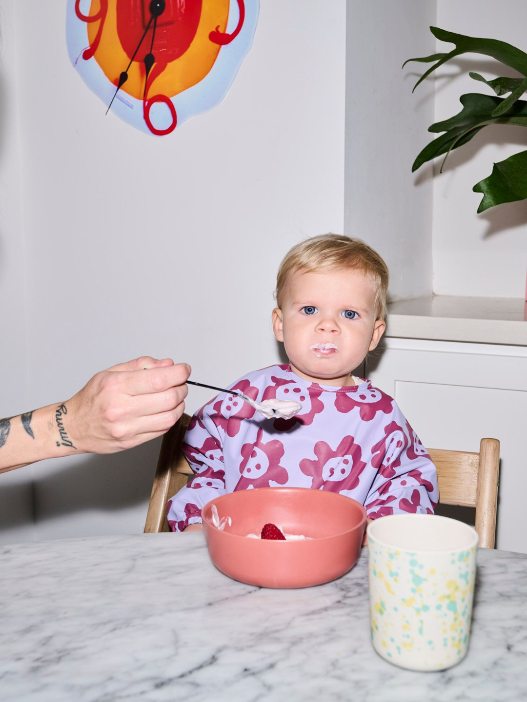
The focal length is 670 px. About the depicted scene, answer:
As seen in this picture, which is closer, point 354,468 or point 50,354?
point 354,468

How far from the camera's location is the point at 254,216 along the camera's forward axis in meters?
1.43

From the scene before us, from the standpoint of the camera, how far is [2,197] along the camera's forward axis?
1664mm

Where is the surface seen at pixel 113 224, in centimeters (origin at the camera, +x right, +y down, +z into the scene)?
(-35, -30, 158)

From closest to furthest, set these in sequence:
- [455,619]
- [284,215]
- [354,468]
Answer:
[455,619], [354,468], [284,215]

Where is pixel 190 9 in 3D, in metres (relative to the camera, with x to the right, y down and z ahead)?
(-0.15, -0.72, 1.42)

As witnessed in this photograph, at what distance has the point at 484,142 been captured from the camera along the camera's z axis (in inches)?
72.4

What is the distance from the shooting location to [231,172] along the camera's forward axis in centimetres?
144

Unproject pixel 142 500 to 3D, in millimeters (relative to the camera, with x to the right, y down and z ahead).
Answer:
(-301, 374, 1671)

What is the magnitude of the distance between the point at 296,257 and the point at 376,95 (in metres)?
0.54

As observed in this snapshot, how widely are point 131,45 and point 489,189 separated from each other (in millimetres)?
841

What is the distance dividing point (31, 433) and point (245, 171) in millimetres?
773

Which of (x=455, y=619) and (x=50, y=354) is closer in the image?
(x=455, y=619)

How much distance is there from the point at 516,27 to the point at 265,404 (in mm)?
1439

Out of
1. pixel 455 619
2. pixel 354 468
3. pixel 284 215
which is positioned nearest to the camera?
pixel 455 619

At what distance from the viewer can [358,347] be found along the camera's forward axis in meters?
1.14

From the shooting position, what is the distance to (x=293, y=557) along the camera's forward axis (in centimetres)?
62

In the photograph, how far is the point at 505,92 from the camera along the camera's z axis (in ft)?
4.65

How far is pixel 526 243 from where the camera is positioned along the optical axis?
1835mm

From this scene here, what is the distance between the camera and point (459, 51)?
4.44 ft

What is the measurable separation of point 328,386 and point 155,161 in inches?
27.3

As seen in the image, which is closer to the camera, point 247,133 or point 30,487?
point 247,133

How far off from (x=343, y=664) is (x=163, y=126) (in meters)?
1.25
